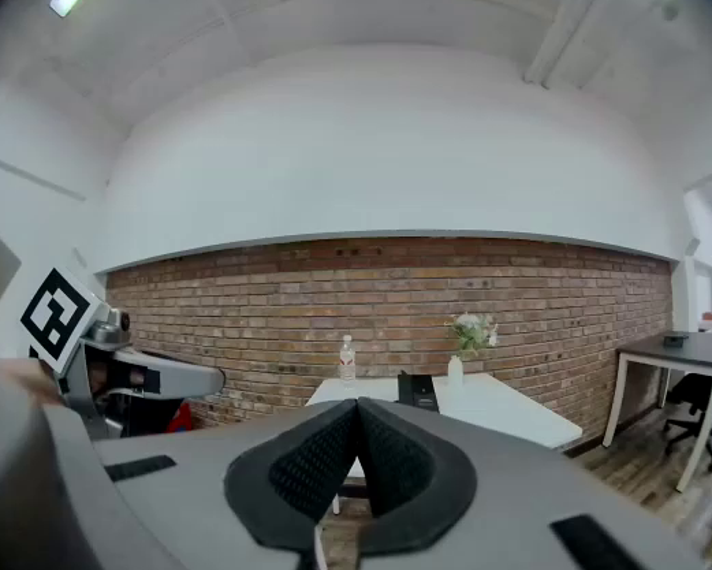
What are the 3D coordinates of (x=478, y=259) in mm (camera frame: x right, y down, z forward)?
(627, -139, 964)

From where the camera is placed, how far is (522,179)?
0.853m

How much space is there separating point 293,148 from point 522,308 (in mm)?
1479

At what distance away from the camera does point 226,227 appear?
3.154ft

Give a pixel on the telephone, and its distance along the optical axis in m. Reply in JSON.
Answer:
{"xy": [416, 391], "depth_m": 0.600}

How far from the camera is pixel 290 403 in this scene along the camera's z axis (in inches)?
37.67

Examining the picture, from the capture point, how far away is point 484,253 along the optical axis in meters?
0.965

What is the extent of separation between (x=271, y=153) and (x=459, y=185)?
0.987 meters

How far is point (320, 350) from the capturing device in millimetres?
981

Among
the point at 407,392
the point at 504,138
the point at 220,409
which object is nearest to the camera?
the point at 407,392

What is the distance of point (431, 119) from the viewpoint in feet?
3.087

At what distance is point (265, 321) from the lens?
1028mm

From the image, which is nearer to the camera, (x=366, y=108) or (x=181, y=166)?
(x=366, y=108)

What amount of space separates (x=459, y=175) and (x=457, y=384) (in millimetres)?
961

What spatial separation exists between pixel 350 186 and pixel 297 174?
0.286 meters

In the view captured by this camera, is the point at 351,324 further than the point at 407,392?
Yes

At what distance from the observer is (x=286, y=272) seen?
1.051 meters

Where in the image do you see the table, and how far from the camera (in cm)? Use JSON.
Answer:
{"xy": [507, 410], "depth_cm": 50.6}

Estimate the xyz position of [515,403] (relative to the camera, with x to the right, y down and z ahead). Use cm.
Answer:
(55.1, 40.0, 53.6)
